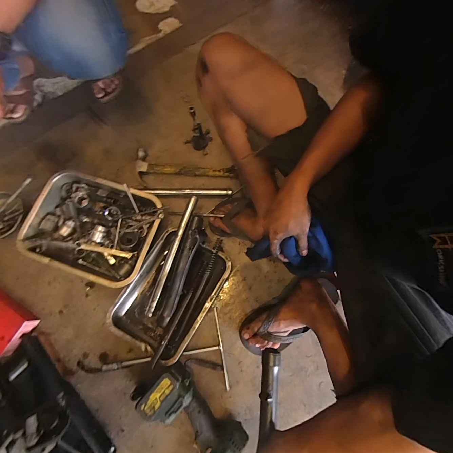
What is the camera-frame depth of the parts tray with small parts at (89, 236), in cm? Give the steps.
Opposite edges: (33, 205), (149, 249)
True size across the line of sight ≈ 36.0 cm
Size in the image = sqrt((149 - 33)^2 + (249 - 205)^2) = 124 px
Focal length ≈ 240 px
Depth = focal length * true size / size in the image = 240 * 36.0 / 124 = 69.7 cm
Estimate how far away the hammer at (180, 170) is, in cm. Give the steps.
Opposite edges: (135, 167), (234, 167)
True size across the line of sight ≈ 31.5 cm
Size in the image = 234 - 135 = 99 px
Depth = focal length * true size / size in the image = 240 * 31.5 / 99 = 76.4 cm
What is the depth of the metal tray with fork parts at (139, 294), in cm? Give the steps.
Opposite edges: (206, 233), (112, 369)
True size across the line of sight ≈ 43.7 cm
Size in the image = sqrt((206 - 112)^2 + (369 - 233)^2) = 165 px
Depth = focal length * true size / size in the image = 240 * 43.7 / 165 = 63.6 cm
